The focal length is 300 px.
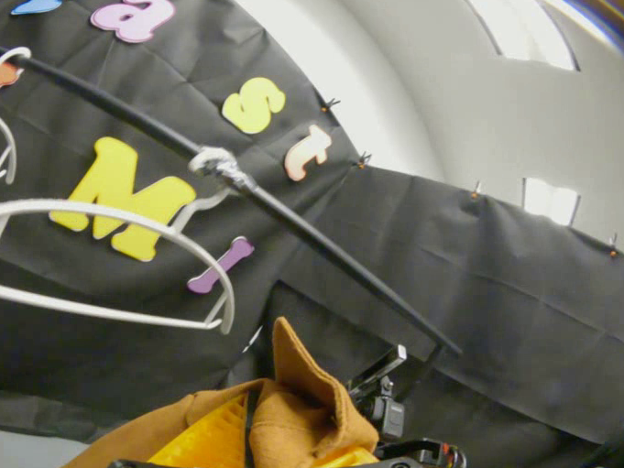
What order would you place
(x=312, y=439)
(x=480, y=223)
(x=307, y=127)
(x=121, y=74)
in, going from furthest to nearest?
1. (x=307, y=127)
2. (x=480, y=223)
3. (x=121, y=74)
4. (x=312, y=439)

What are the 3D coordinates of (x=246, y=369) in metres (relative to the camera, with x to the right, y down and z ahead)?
(-0.236, 0.572, 0.983)

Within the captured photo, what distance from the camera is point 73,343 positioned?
56.4 cm

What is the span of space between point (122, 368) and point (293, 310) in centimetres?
63.8

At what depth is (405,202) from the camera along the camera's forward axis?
95.5cm

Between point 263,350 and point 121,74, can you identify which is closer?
point 121,74

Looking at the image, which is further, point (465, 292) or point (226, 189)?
point (465, 292)

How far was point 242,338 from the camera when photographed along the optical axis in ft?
3.341

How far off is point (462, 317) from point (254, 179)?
0.755 m

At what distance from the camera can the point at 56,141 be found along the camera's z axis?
0.460m

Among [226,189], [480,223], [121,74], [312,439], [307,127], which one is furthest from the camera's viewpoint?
[307,127]

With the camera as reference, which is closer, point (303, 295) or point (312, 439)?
point (312, 439)

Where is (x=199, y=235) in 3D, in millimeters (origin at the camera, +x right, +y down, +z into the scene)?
(-319, 2, 804)

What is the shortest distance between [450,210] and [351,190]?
381 mm

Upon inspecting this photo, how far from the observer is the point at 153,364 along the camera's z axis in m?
0.767

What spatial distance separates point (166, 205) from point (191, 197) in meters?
0.076

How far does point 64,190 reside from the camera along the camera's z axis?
50.6cm

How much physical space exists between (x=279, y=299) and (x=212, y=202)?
0.898m

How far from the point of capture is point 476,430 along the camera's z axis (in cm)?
54.4

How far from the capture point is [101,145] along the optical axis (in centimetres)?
54.3

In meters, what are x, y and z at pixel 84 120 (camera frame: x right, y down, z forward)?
(-0.516, -0.331, 0.500)

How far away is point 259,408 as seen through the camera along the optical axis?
103 mm

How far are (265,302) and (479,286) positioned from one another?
0.743 meters
